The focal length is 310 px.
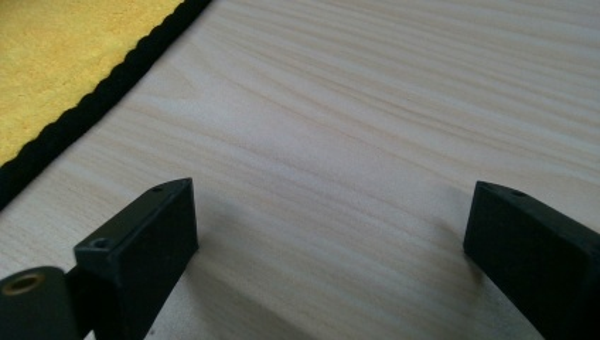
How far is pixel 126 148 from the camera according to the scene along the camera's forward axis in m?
0.118

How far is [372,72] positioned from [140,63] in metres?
0.104

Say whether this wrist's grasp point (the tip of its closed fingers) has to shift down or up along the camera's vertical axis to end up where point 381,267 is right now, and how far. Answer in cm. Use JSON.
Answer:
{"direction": "down", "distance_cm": 2.4}

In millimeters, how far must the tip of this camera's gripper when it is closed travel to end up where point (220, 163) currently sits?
39

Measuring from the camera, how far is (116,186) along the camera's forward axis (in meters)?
0.110

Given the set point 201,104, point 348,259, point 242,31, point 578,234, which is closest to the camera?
point 578,234

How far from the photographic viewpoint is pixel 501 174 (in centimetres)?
11.2

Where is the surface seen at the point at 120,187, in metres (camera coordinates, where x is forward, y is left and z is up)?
(0.110, 0.064, -0.006)

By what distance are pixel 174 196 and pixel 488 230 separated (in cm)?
7.8

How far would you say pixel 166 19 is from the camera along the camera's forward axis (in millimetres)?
148

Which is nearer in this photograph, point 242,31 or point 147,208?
point 147,208

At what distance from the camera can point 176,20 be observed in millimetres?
149

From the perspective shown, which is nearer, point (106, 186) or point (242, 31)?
point (106, 186)

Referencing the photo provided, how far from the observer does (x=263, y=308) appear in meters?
0.091

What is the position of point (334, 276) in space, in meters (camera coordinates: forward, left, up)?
(0.096, -0.011, -0.033)

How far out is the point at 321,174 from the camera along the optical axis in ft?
0.369

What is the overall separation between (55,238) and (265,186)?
0.233 ft

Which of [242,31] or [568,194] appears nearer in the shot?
[568,194]

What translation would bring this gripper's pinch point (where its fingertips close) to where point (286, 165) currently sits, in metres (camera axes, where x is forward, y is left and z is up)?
(0.002, 0.014, 0.008)

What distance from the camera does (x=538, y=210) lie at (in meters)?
0.067

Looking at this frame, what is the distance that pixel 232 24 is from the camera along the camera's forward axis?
5.95 inches

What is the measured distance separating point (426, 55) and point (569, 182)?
76 millimetres

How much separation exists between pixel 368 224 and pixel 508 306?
0.047 metres

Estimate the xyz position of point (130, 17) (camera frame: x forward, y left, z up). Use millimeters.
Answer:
(153, 85, 76)

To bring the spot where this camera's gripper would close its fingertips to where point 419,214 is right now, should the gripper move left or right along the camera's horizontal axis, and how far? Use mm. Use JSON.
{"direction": "right", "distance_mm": 32}

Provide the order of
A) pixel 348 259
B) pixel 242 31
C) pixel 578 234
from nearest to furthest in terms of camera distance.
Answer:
pixel 578 234 < pixel 348 259 < pixel 242 31
